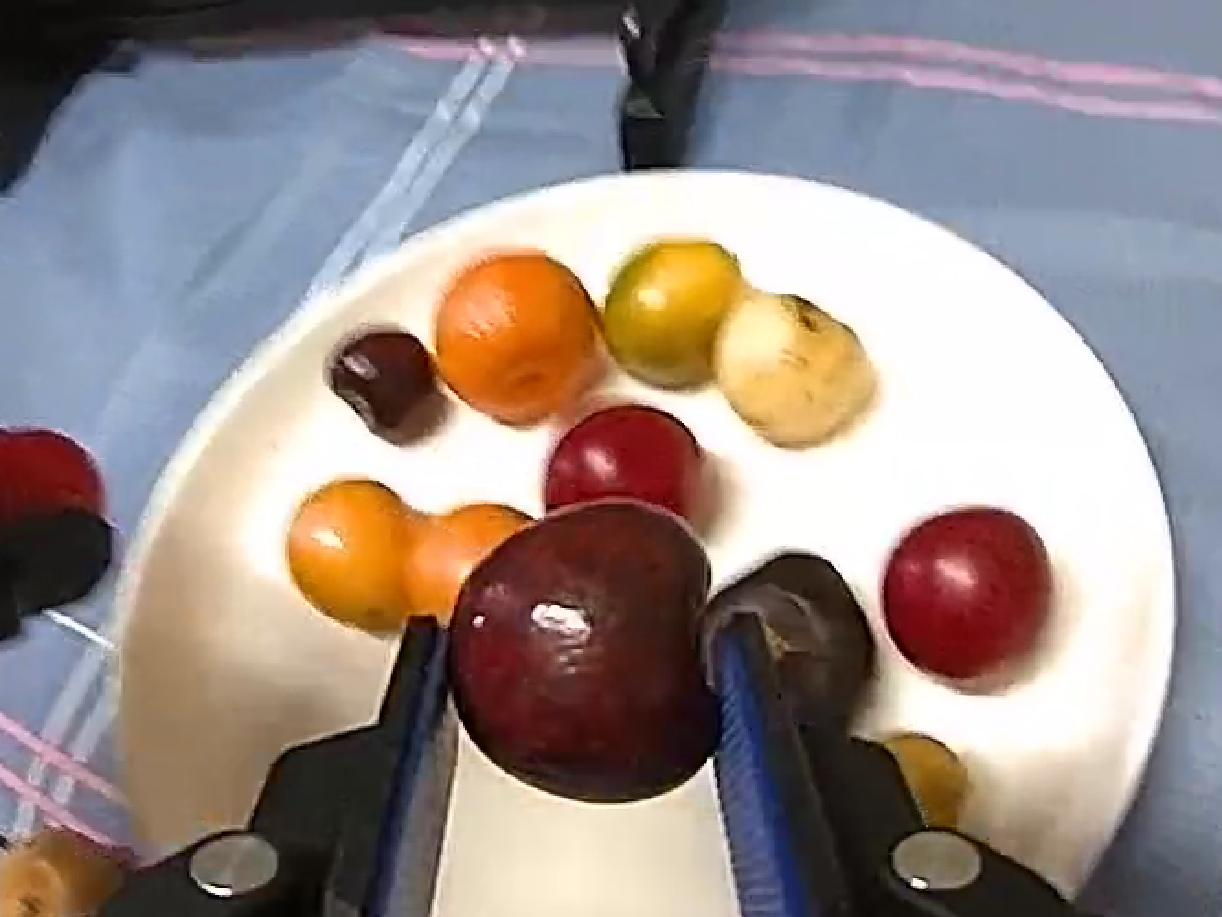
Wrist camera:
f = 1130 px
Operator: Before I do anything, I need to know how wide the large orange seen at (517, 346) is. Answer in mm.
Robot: 45
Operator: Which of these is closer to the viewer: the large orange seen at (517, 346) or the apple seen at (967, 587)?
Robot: apple
